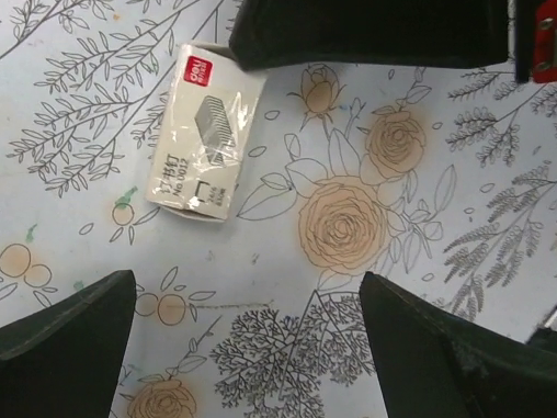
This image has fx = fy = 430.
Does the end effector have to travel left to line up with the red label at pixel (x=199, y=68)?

yes

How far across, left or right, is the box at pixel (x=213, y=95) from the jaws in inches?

0.5 left

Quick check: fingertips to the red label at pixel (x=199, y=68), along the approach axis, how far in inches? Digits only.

2.0

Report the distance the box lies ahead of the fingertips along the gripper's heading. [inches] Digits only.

1.8

